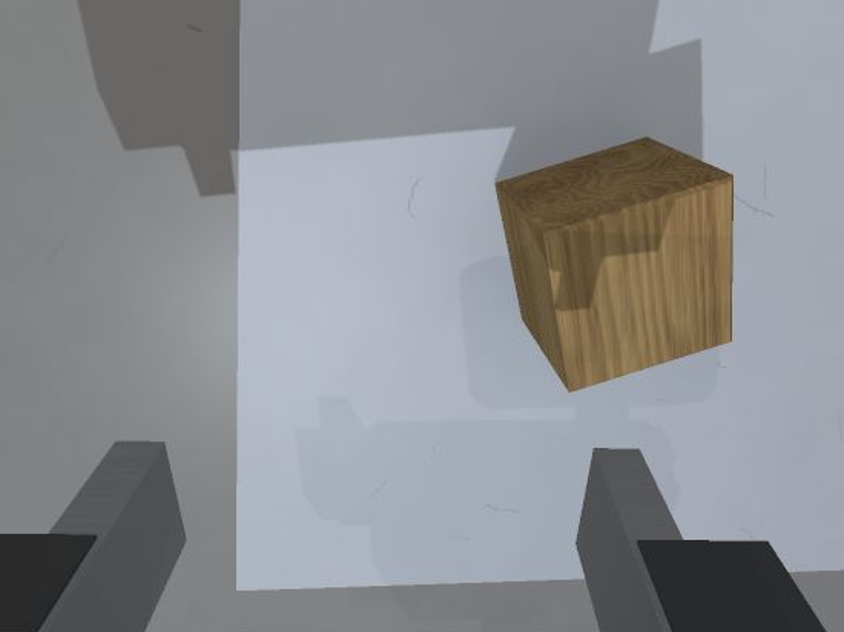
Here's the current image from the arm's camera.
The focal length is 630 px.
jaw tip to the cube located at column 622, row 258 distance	71 mm
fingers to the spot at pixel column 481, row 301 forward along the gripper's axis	84 mm
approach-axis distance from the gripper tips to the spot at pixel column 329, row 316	77 mm
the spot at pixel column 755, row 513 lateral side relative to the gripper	right
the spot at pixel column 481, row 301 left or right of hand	right
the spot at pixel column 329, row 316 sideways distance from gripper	20 mm left
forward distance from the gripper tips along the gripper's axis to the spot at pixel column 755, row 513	106 mm
